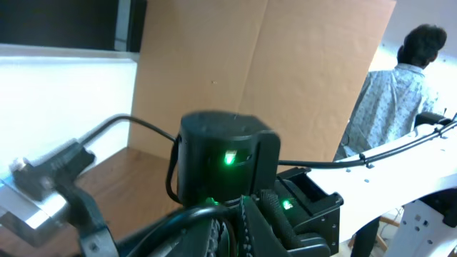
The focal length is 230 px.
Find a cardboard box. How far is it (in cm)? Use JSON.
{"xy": [264, 58], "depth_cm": 81.9}
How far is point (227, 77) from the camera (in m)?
0.846
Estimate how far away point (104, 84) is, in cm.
72.2
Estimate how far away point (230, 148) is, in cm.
13.6
